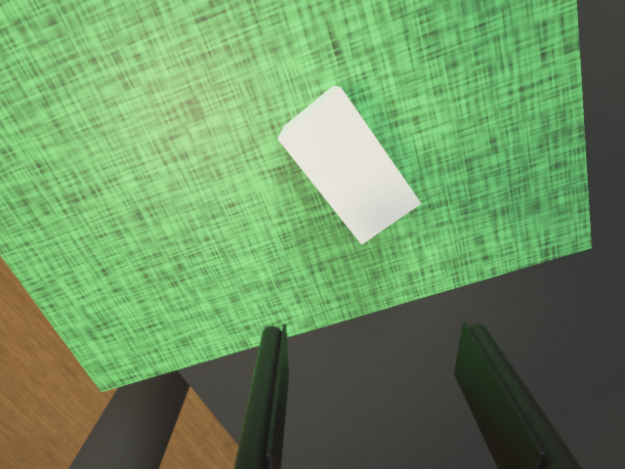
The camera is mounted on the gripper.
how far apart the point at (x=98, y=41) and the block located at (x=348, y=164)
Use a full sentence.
Measured in 3D, the distance from the point at (x=98, y=41) to the block located at (x=348, y=164) is 0.134 metres.
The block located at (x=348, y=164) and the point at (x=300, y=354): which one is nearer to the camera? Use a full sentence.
Looking at the block located at (x=348, y=164) and the point at (x=300, y=354), what sits nearer the lens is the block located at (x=348, y=164).
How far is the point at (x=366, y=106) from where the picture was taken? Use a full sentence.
The distance between the lens and the point at (x=366, y=106) is 0.192 metres.
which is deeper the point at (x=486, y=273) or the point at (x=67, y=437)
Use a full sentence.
Of the point at (x=486, y=273) and the point at (x=67, y=437), the one with the larger depth is the point at (x=67, y=437).
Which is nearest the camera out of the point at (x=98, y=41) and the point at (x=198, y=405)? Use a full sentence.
Comparing the point at (x=98, y=41) with the point at (x=198, y=405), the nearer to the camera is the point at (x=98, y=41).
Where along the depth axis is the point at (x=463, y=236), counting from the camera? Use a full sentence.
The distance from the camera to the point at (x=463, y=236) is 0.221 metres.
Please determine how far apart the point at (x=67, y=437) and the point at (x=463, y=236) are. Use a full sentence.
From the point at (x=67, y=437) to the point at (x=463, y=236) it is 1.634 metres.
